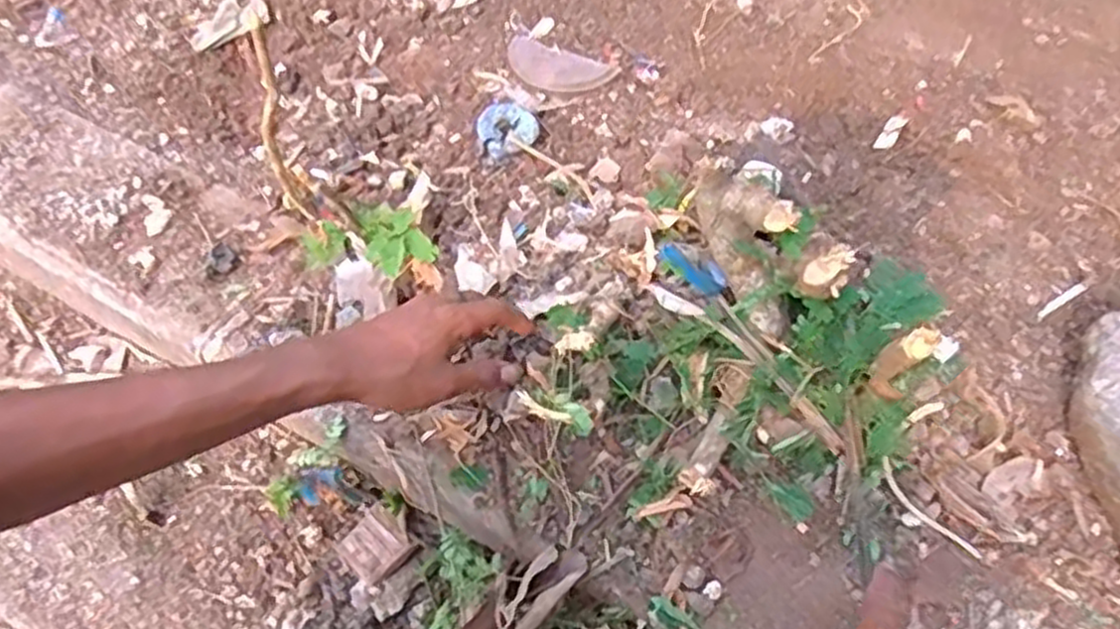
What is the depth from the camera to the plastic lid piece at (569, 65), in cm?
79.4
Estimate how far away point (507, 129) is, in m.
0.734
